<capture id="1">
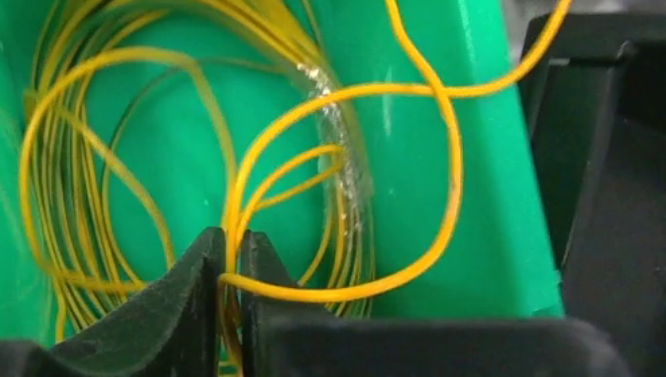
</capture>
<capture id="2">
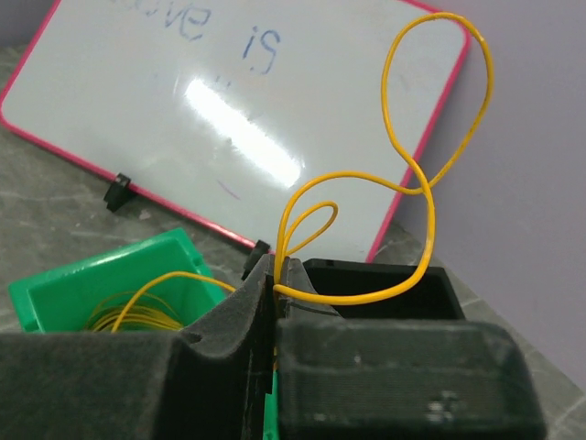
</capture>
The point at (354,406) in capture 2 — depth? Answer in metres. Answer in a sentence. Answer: Along the camera's viewing axis, the point at (354,406) in capture 2 is 0.030 m out.
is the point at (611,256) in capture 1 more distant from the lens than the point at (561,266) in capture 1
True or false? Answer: True
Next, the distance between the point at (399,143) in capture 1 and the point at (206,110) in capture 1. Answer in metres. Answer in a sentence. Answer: distance from the point at (399,143) in capture 1 to the point at (206,110) in capture 1 is roughly 0.061 m
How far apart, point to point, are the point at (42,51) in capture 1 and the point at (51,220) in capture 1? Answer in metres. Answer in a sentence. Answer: The estimated distance from the point at (51,220) in capture 1 to the point at (42,51) in capture 1 is 0.048 m.
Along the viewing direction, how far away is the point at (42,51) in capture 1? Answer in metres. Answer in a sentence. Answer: The camera's distance to the point at (42,51) in capture 1 comes out to 0.154 m.
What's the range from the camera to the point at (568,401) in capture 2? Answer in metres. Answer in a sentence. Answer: The range from the camera to the point at (568,401) in capture 2 is 0.429 m.
